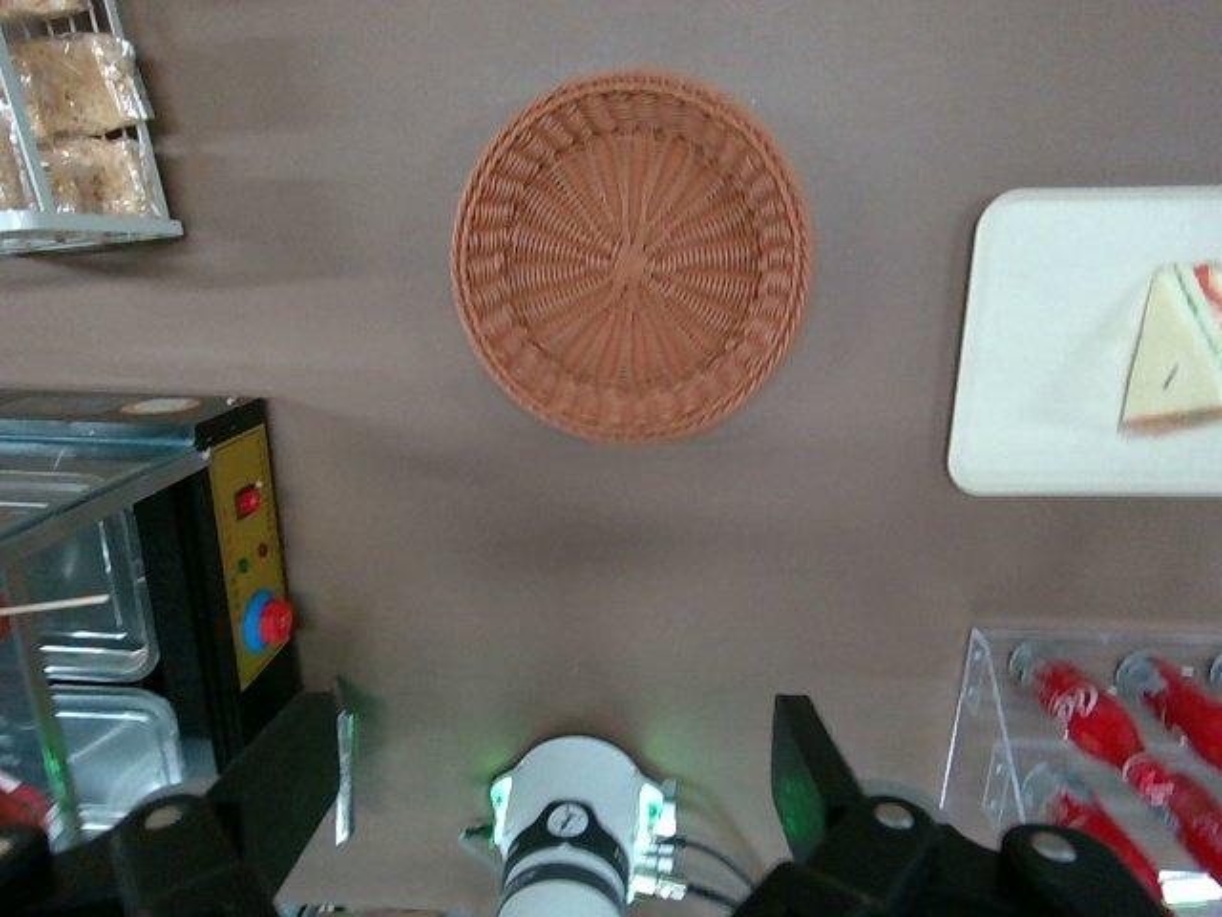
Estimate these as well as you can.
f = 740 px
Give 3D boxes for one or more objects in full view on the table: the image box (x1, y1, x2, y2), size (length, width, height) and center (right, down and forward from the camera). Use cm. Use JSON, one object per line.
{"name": "round wicker basket", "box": [451, 71, 813, 443], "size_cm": [28.3, 28.1, 5.9], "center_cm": [1.6, -16.0, 62.7]}

